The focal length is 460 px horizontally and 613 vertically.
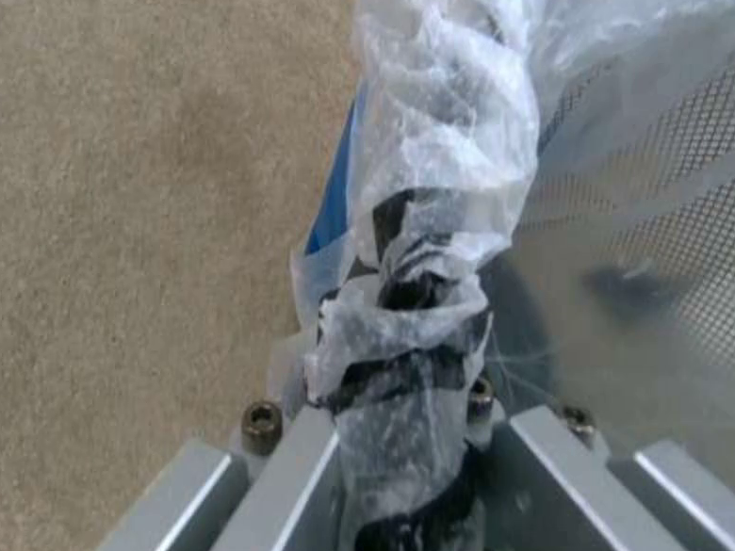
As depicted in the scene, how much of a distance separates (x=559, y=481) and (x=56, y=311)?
32.3 cm

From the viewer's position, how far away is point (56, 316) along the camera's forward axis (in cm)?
29.3

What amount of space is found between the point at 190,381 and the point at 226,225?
9.2 centimetres

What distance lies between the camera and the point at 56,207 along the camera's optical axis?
1.015 feet

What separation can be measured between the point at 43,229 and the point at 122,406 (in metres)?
0.11

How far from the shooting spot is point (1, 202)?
0.30m

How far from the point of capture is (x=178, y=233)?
33.1 centimetres

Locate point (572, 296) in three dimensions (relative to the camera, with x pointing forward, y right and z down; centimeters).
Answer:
(26.4, 11.5, 0.9)

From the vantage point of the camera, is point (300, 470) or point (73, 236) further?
point (73, 236)

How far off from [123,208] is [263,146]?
0.11 metres

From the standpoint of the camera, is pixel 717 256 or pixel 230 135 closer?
pixel 717 256

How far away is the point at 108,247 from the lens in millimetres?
314

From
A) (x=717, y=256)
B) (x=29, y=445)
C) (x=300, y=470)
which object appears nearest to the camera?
(x=300, y=470)

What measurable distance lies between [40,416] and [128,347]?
2.38 inches

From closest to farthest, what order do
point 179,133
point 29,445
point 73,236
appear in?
point 29,445, point 73,236, point 179,133

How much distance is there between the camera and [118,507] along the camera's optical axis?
282mm

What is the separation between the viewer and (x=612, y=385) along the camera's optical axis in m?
0.26

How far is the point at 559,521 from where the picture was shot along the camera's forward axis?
7.9 cm

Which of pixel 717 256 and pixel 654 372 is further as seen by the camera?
pixel 654 372

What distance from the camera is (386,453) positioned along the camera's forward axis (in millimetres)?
93

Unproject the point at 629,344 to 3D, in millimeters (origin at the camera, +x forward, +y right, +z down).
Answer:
(249, 139, 27)

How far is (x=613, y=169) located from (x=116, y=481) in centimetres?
31.4

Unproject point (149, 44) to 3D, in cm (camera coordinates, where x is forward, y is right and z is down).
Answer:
(36.0, -17.4, -13.9)
